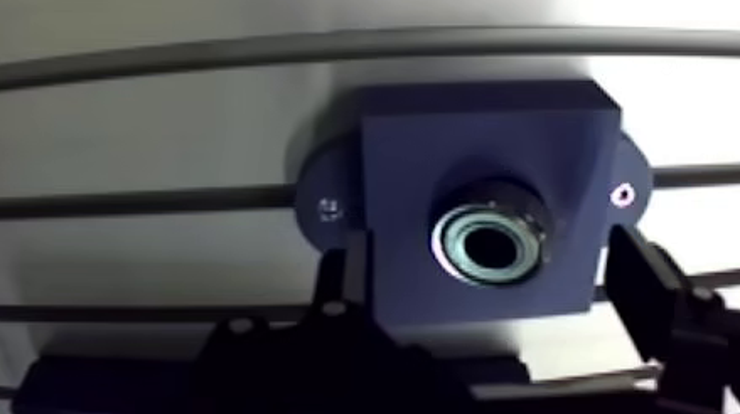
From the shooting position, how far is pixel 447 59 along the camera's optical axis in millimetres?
190

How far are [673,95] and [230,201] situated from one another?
154 millimetres

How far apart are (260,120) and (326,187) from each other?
1.16 inches

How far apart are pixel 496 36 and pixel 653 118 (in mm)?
62

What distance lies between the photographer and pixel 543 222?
181 mm

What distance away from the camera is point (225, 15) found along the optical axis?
0.18m

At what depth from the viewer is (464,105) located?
0.18 meters

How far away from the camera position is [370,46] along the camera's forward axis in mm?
192

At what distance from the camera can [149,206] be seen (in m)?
0.22

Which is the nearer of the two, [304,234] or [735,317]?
[735,317]

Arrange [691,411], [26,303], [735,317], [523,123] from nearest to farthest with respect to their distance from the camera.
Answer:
[691,411] < [735,317] < [523,123] < [26,303]

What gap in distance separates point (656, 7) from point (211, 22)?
13.6cm

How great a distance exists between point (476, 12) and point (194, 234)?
119 millimetres

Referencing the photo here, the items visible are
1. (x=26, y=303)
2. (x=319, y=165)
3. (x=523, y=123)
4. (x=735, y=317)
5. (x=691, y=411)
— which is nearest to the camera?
(x=691, y=411)

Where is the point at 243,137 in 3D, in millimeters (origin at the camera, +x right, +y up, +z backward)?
(-40, 22, -201)

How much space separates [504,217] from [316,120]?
0.215 feet

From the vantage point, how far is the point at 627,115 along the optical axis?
0.20 m

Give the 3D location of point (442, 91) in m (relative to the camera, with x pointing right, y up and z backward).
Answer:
(0.021, 0.033, -0.185)

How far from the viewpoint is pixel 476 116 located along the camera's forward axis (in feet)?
0.57

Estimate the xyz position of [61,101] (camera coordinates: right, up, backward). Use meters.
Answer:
(-0.101, 0.034, -0.192)

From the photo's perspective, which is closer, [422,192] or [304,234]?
[422,192]

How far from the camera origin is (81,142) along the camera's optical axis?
0.654ft
